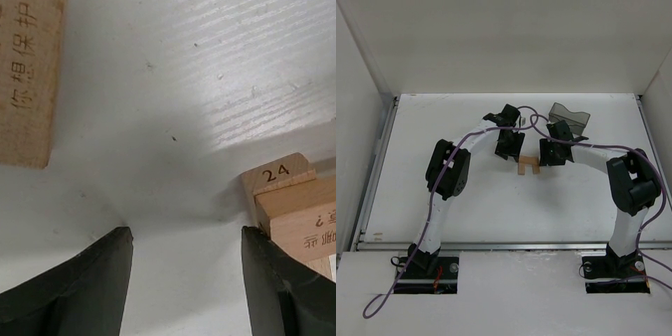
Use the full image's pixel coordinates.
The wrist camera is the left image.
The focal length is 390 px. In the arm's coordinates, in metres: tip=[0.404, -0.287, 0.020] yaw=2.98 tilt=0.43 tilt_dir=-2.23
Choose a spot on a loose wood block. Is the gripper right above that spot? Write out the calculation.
Loose wood block: pixel (8, 58)
Spot straight below the gripper: (181, 226)
Error right in the image ≈ -0.045 m
Error up in the image ≈ 0.070 m
Image right, in the arm's axes = (cos(yaw), sin(yaw)) = (cos(2.98), sin(2.98)) = (-0.987, 0.161)
Image up, in the arm's axes = (-sin(yaw), cos(yaw)) = (-0.161, -0.987)
Move = error right × image right + error up × image up = -0.045 × (-0.987, 0.161) + 0.070 × (-0.161, -0.987) = (0.033, -0.076) m
Goal = tip + move = (0.404, -0.287) + (0.033, -0.076) = (0.437, -0.363) m
Length of the move = √(0.033² + (-0.076)²) = 0.083 m
Lined up (within 0.02 m)? 0.083 ≥ 0.02, so no
